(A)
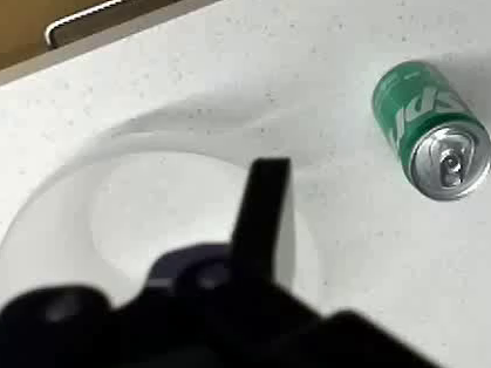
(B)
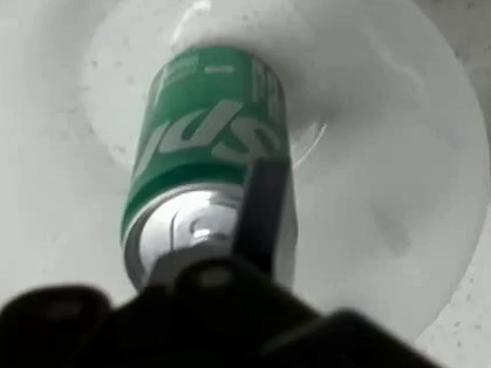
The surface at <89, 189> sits 0.369 m from the camera.
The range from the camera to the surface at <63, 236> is 0.357 m.
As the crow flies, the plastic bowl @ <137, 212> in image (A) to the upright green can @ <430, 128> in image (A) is 0.226 m.
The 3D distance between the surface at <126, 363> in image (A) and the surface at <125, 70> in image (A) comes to 0.472 m.
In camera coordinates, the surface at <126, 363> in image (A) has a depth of 0.117 m.
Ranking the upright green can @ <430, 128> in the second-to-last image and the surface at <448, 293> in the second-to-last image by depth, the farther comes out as the surface at <448, 293> in the second-to-last image.
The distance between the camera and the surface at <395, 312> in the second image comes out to 0.336 m.
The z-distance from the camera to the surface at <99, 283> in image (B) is 0.363 m.
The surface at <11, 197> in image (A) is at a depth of 0.603 m.
